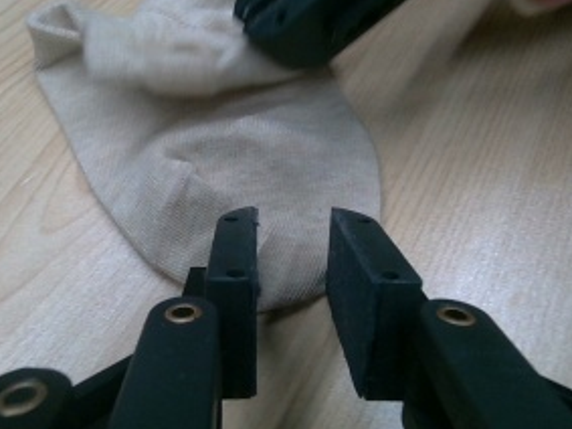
(1) Okay, the surface at (387, 385) versus the surface at (425, 9): which one's closer to the camera?
Solution: surface at (387, 385)
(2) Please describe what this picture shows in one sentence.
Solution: A rumpled beige fabric item, resembling a sock, lies on a light wood-grain surface in front of a dark two-fingered gripper, while another dark object is partly visible above the fabric.
(3) How far away from the viewer does the surface at (403, 92) sit, in centimeters?
Solution: 14.5
(4) What depth does the camera see the rumpled beige sock at (225, 150) at, in centimeters?
Solution: 10.5
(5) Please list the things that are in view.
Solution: Beige sock-like fabric, dark gripper fingers with brass-coloured rings, another dark object, wood-grain surface.
